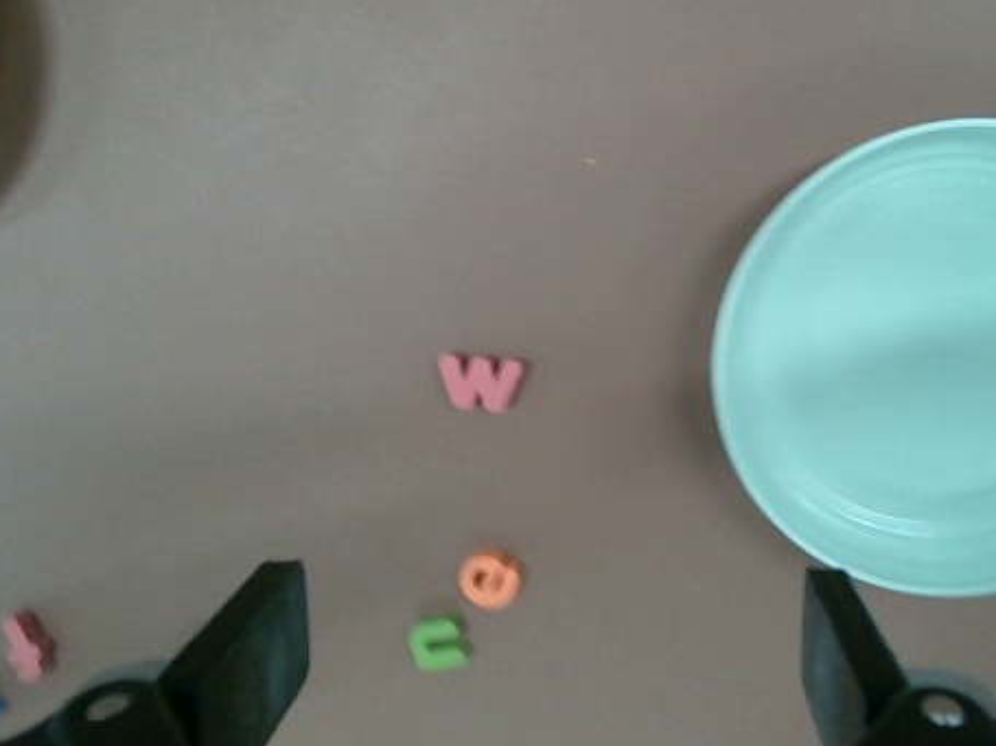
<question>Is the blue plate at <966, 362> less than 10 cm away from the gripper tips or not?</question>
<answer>Nope.</answer>
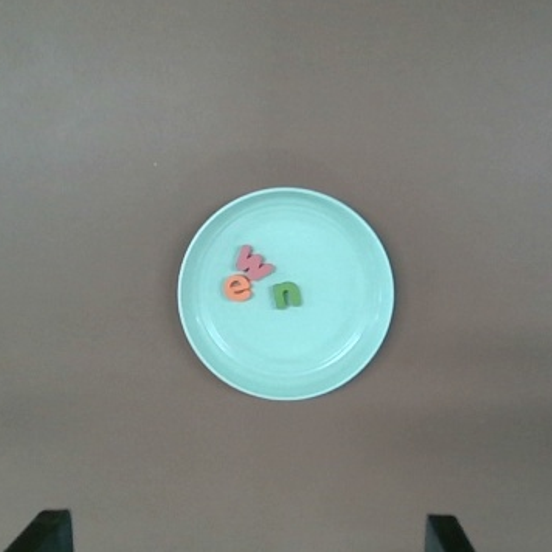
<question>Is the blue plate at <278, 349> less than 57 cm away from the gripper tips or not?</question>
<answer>Yep.</answer>
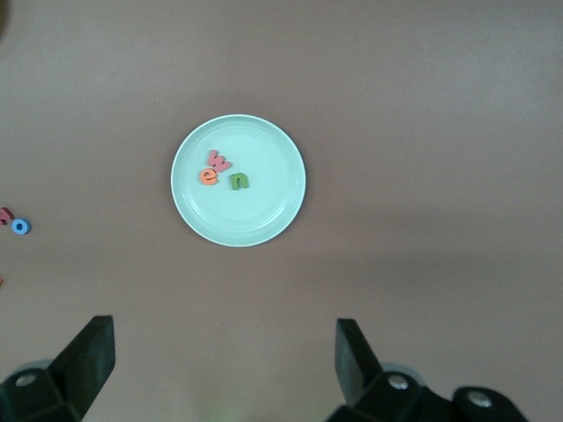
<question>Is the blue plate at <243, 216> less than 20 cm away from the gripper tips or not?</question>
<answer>Nope.</answer>
